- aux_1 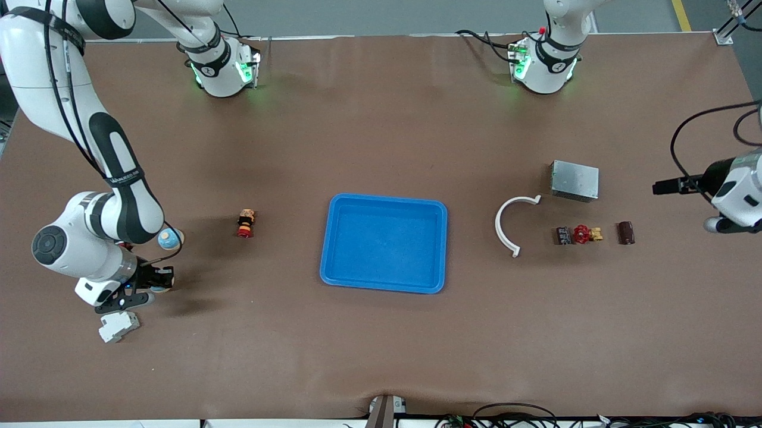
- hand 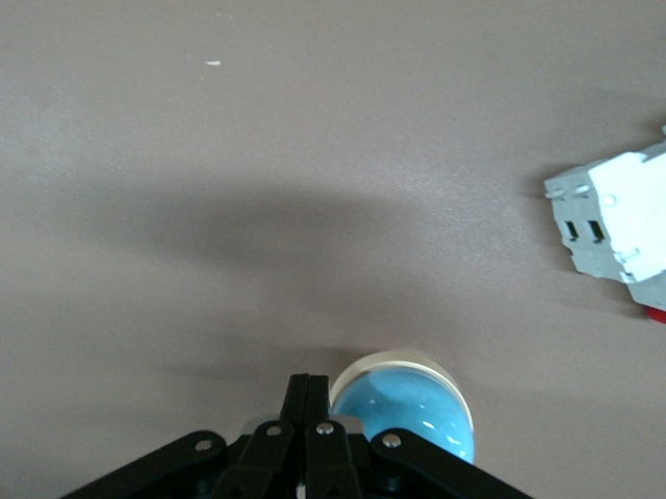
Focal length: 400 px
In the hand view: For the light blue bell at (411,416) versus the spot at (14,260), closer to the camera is the light blue bell at (411,416).
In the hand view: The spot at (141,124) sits 7.0in from the camera.
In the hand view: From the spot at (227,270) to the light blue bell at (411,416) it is 3.9in.
